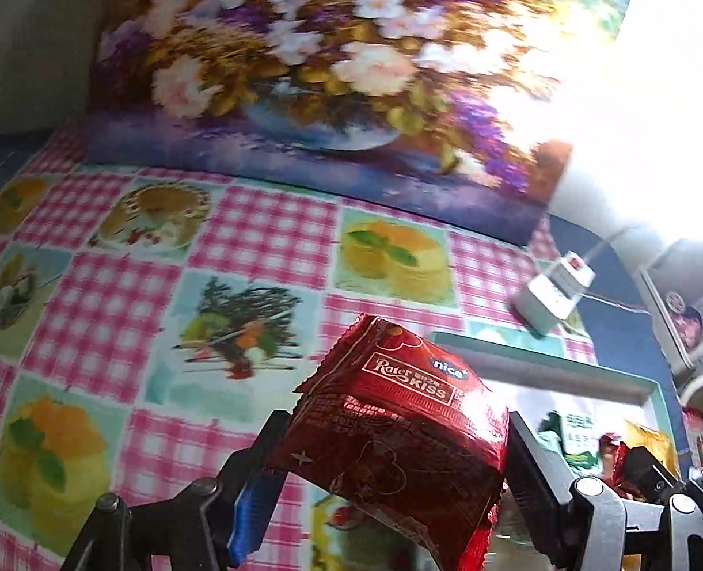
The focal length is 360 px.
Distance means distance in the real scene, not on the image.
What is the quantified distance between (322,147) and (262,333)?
0.205 meters

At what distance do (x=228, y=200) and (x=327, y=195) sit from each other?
0.106 m

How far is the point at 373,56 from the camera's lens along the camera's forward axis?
0.962 feet

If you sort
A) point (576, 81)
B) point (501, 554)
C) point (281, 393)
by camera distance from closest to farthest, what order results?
1. point (501, 554)
2. point (281, 393)
3. point (576, 81)

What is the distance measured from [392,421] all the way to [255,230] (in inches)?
10.77

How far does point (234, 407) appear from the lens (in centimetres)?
21.1

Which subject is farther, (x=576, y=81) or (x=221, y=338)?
(x=576, y=81)

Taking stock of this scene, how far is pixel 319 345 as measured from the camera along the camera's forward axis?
10.01 inches

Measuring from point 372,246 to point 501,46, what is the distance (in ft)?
0.819

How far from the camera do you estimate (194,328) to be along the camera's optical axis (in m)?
0.241

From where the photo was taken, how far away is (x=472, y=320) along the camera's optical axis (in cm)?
30.1

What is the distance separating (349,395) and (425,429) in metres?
0.020

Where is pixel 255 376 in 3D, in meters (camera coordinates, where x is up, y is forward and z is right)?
(-0.060, 0.229, -0.066)

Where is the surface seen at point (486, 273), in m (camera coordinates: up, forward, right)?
(0.014, 0.350, 0.140)

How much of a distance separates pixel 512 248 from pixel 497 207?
2.27 inches

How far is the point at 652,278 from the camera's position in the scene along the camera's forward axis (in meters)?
0.491

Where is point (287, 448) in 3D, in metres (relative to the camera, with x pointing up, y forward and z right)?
(-0.039, 0.079, -0.017)

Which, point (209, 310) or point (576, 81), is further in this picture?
point (576, 81)

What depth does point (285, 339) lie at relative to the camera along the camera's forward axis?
0.251 m

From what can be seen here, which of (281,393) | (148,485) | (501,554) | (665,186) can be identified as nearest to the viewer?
(501,554)

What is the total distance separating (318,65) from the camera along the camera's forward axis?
300 mm

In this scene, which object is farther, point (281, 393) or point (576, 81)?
point (576, 81)

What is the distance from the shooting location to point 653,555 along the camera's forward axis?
1.52 inches
